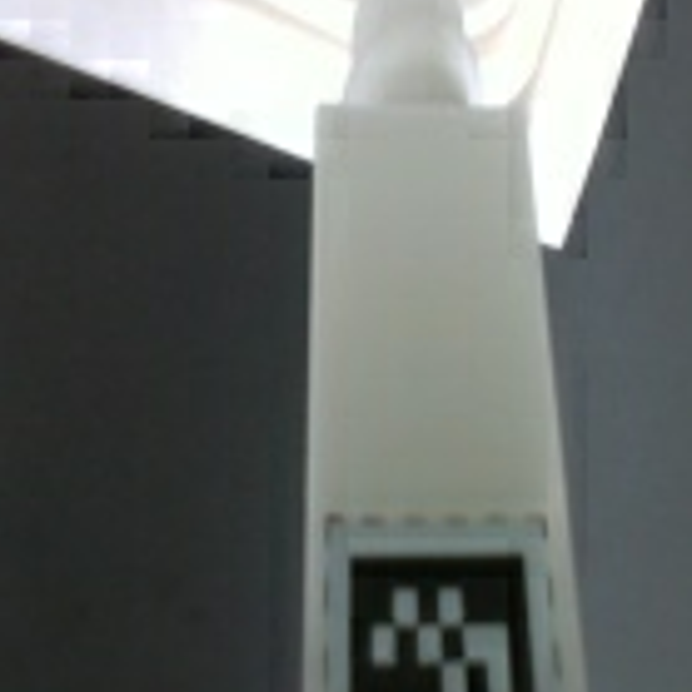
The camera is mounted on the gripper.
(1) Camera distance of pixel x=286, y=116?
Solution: 22 centimeters.
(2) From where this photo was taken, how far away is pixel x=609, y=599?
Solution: 34 centimeters.
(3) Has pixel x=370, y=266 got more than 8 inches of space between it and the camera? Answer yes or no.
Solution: No.
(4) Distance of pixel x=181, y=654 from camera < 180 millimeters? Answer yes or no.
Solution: No.
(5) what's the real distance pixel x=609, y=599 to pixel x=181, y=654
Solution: 19 centimeters.
